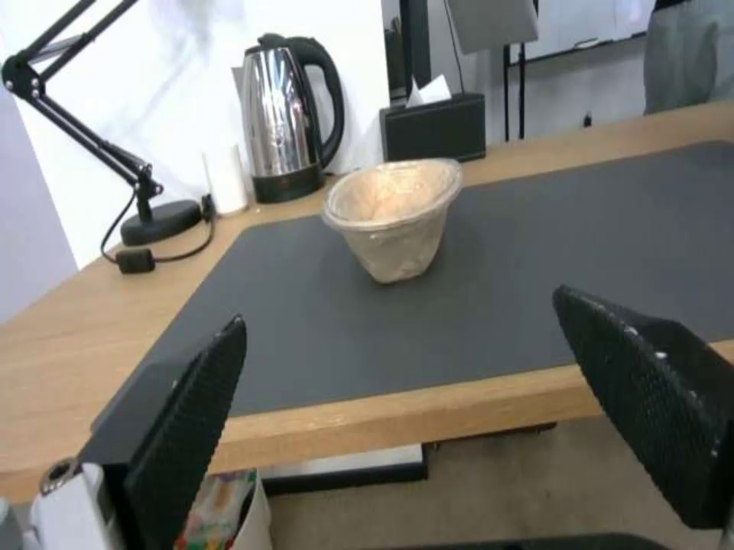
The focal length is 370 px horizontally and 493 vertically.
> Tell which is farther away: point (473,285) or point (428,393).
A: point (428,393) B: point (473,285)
B
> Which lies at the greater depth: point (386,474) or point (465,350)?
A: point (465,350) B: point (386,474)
B
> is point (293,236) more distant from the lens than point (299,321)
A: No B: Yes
B
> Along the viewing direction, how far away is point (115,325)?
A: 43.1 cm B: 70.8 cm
A
